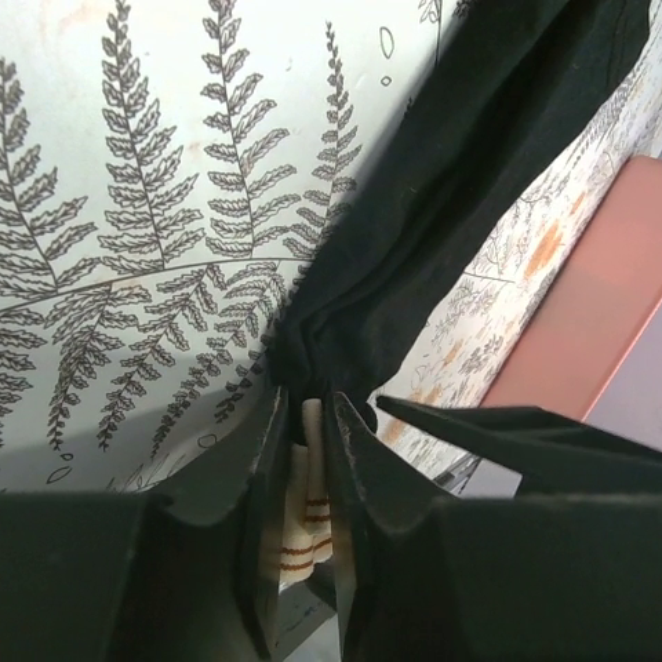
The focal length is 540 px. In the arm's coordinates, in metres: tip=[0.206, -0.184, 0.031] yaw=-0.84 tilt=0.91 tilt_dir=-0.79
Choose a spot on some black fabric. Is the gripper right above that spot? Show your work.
Black fabric: pixel (528, 69)
Where the gripper would land: (305, 401)
Gap right in the image ≈ 0.089 m
Gap up in the image ≈ 0.062 m
Image right, in the arm's axes = (cos(yaw), sin(yaw)) = (cos(-0.84), sin(-0.84)) = (0.667, -0.745)
Image up, in the arm's axes = (-sin(yaw), cos(yaw)) = (0.745, 0.667)
Move = gap right * image right + gap up * image up = 0.089 * (0.667, -0.745) + 0.062 * (0.745, 0.667) = (0.106, -0.025) m
Goal = tip + move = (0.206, -0.184) + (0.106, -0.025) = (0.312, -0.209) m
Distance to move = sqrt(0.106^2 + (-0.025)^2) = 0.109 m
Lined up (within 0.02 m)? 0.109 >= 0.02, so no
